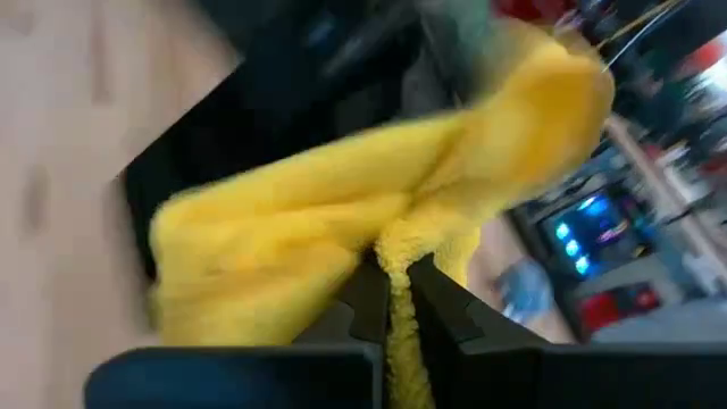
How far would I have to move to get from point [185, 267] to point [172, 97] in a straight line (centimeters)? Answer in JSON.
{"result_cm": 27}
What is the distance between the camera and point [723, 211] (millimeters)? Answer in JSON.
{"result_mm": 2338}
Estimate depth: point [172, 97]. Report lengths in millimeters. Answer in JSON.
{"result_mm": 317}
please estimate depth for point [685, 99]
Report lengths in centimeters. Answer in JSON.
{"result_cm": 233}
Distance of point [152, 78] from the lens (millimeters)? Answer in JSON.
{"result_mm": 315}
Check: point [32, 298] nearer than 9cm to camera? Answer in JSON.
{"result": false}
